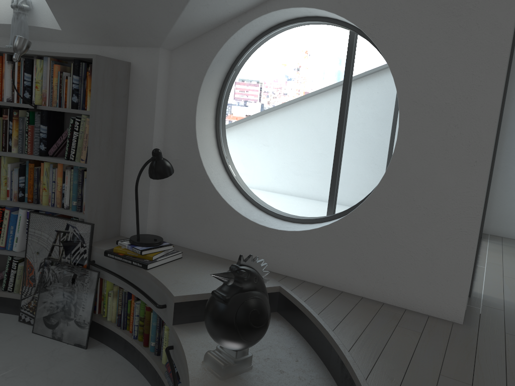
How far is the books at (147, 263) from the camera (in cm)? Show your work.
Edges: (104, 254), (182, 256)
True size ≈ 54.7 cm
Apparent size = √((182 − 104)² + (256 − 254)²) = 78 px
Focal length ≈ 450 px
Distance from the camera = focal length × true size / apparent size = 450 × 54.7 / 78 = 315.6 cm
